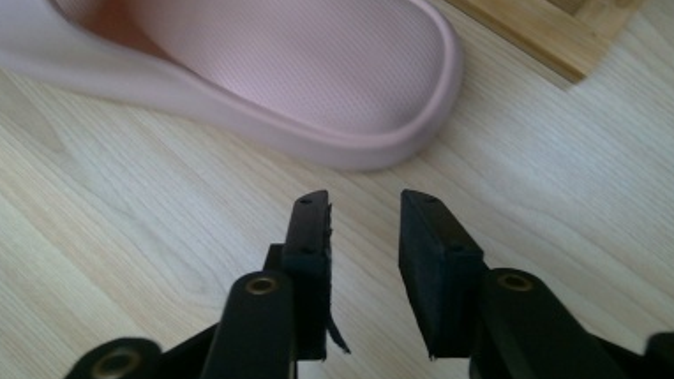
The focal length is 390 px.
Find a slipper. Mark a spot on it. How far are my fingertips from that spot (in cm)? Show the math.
Where the fingertips would meet: at (363, 216), depth ≈ 11.2 cm
Slipper: at (313, 66), depth ≈ 15.9 cm
Ahead = object depth - fingertip depth = 15.9 - 11.2 = 4.7 cm
Right of the fingertips ≈ -1.7 cm
Down from the fingertips ≈ -6.0 cm
Straight-line distance = sqrt(ahead^2 + right^2 + down^2) = sqrt(4.7^2 + (-1.7)^2 + (-6.0)^2) = 7.8 cm
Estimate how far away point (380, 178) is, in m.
0.18
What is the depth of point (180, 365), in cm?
6.3
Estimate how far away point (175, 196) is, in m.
0.19
